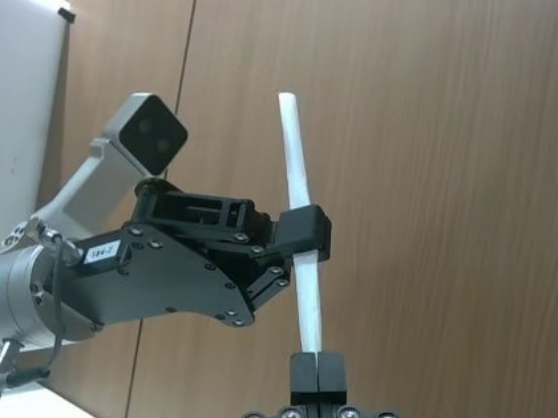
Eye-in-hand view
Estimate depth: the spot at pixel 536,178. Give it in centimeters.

Around 46.1 centimeters.

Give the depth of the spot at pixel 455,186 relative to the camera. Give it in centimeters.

It's roughly 50.4 centimeters from the lens.

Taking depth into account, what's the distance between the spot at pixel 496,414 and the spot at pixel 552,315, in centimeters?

I'd say 10.2 centimeters.

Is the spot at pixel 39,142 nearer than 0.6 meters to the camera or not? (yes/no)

No.

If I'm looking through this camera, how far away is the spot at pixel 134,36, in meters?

I'd say 0.850 meters.

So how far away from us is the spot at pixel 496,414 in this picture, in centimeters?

Its depth is about 45.2 centimeters.

